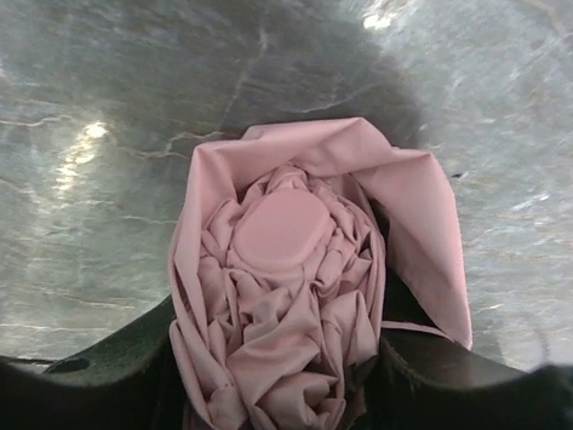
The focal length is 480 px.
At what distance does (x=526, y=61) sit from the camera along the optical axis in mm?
91

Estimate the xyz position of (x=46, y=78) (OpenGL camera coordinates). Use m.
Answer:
(-0.041, 0.023, -0.080)

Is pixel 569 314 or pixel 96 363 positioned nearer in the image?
pixel 96 363

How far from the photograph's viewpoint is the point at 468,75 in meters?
0.092

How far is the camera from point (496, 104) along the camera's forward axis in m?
0.101

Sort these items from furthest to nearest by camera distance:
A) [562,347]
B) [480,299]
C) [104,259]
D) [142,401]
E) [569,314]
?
[562,347] > [569,314] > [480,299] > [104,259] > [142,401]

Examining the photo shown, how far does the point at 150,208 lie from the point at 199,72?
0.045m

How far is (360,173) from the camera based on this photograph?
9.9cm

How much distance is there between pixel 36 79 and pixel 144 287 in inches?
3.46

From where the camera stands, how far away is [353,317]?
3.33 inches

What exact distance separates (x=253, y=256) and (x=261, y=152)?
21 mm

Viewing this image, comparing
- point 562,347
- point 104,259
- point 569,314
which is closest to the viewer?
point 104,259

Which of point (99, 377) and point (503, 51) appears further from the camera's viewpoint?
point (503, 51)

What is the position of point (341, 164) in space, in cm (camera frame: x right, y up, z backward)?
(1.1, 1.0, -9.6)

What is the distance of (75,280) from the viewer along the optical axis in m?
0.143

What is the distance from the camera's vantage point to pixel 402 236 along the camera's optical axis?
0.102 m

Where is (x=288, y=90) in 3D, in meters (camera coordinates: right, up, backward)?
(0.000, 0.024, -0.089)

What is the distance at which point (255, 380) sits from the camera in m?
0.078

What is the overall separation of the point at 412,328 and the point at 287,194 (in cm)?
3.6

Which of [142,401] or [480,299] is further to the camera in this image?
[480,299]

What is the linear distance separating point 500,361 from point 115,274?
0.911 feet

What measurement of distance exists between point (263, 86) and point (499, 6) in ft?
0.140

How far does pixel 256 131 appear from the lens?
0.307 feet
